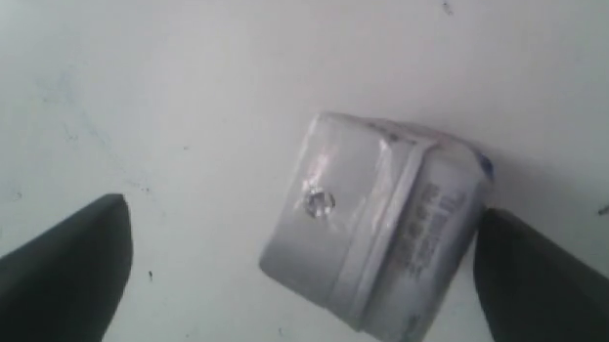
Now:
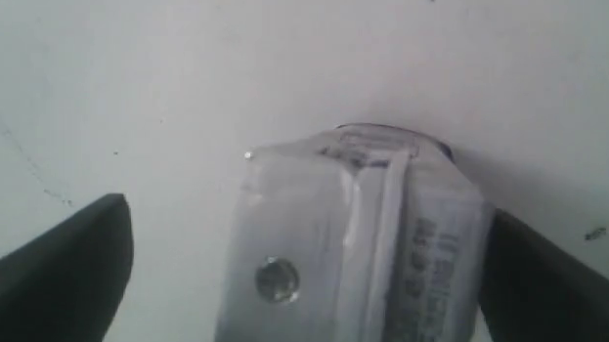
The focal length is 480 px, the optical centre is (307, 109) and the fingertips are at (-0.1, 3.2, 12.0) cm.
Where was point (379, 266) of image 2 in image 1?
[394, 207]
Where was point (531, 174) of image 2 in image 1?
[544, 166]
